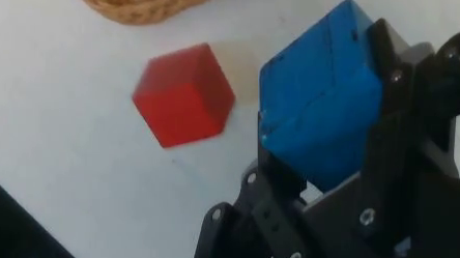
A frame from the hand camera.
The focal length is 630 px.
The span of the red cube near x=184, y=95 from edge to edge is 2.6 inches.
